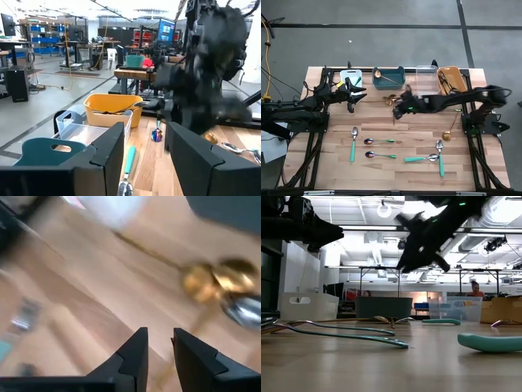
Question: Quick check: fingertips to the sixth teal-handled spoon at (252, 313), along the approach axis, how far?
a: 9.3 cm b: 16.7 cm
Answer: a: 9.3 cm

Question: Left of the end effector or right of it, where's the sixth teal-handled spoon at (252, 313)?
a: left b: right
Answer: b: right

